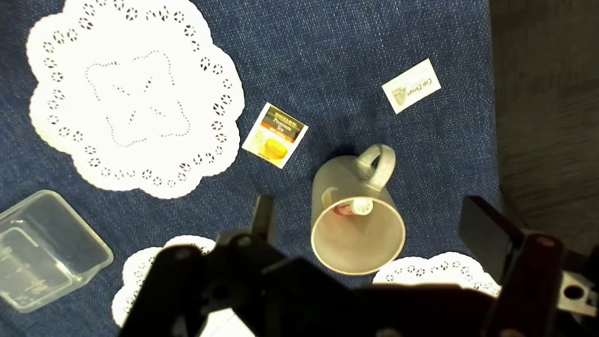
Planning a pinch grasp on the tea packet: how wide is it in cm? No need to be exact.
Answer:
Roughly 6 cm.
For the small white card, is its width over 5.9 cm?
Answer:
no
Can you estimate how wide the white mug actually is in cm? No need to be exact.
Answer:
Looks like 8 cm.
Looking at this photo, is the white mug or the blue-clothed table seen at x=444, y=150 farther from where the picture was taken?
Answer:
The blue-clothed table is deeper.
